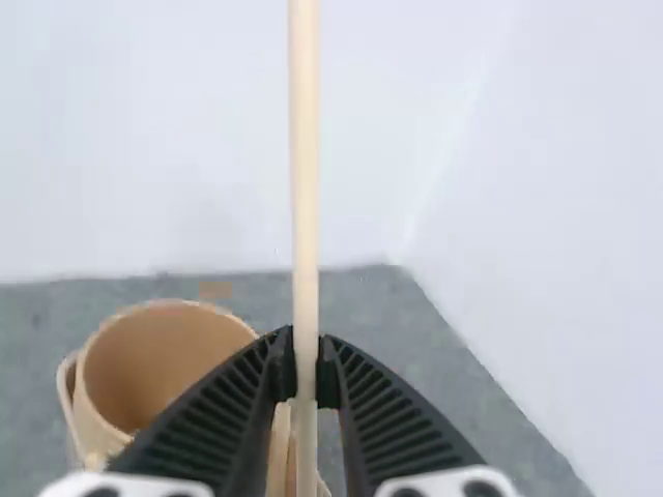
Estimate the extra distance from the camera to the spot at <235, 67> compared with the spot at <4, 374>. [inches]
3.4
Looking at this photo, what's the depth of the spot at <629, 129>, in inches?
16.4
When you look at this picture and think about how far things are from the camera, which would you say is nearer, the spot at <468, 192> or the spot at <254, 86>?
spot at <254, 86>
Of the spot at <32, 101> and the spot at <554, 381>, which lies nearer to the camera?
spot at <32, 101>
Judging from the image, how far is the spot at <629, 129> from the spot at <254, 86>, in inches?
13.5
